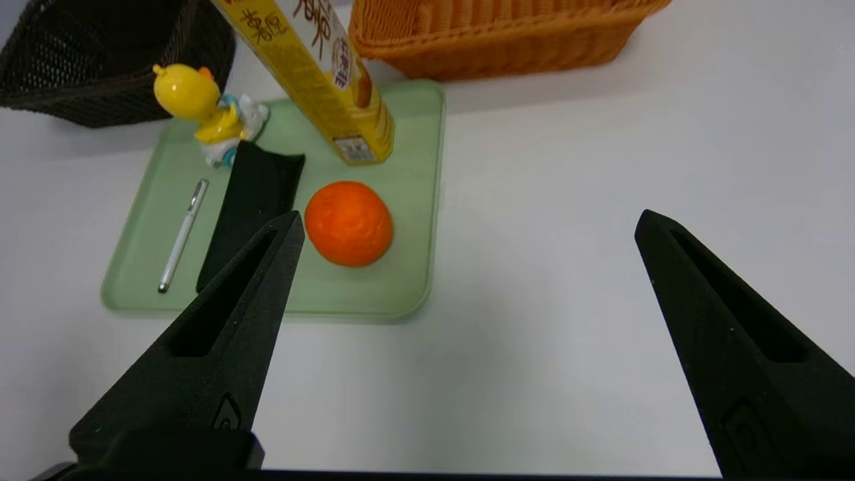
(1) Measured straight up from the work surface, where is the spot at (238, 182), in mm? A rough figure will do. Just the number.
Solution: 39
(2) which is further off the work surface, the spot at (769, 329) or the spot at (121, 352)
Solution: spot at (769, 329)
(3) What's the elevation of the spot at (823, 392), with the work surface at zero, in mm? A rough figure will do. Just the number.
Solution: 276
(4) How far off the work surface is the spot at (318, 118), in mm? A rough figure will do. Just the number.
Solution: 83
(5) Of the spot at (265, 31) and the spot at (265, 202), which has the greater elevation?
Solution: spot at (265, 31)
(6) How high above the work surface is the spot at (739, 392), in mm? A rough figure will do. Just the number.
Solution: 268
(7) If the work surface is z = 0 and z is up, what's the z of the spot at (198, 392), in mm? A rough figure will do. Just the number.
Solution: 300
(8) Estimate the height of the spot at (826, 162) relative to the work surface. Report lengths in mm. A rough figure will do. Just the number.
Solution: 0
